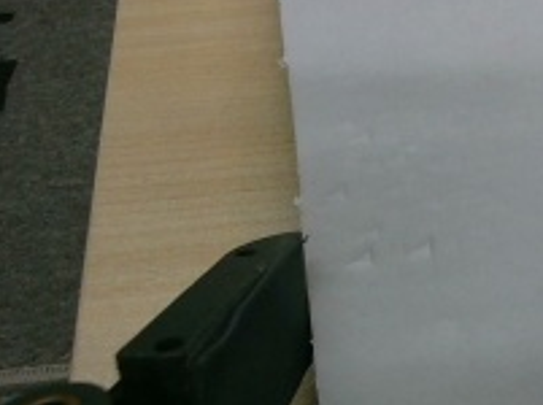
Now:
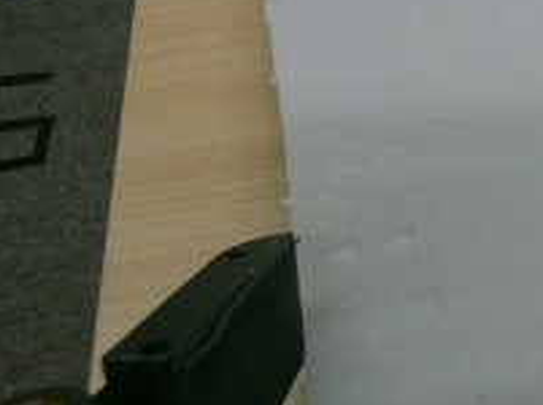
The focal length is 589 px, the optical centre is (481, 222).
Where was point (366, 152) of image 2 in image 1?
[384, 149]
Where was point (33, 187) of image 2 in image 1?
out of view
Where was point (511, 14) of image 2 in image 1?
[542, 5]
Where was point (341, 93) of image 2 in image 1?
[358, 81]
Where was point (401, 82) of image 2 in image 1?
[423, 73]
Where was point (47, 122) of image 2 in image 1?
[6, 67]
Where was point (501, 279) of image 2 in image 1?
[528, 298]
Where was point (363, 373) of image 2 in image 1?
[380, 397]
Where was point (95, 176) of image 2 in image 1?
[59, 128]
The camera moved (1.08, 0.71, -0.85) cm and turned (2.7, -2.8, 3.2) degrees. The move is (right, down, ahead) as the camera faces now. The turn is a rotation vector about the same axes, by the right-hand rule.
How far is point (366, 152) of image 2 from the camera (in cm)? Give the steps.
Same point in image 1: (384, 149)
Lens distortion: small
With the camera's turn undone = (384, 149) rotated by (-2.7, 2.8, -3.2) degrees = (411, 182)
Parallax in x = 411 − 366 = 45 px
Pixels from centre = 411 − 481 = -70 px
Depth = (focal length × move right − pixels from centre × move ahead) ÷ parallax = (589 × 1.08 − (-70) × (-0.85)) ÷ 45 = (636.12 − 59.5) ÷ 45 = 576.62 ÷ 45 = 12.8 cm
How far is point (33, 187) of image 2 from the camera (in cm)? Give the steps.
Same point in image 1: out of view, so can't triangulate
Depth by eye ≈ 79.4 cm
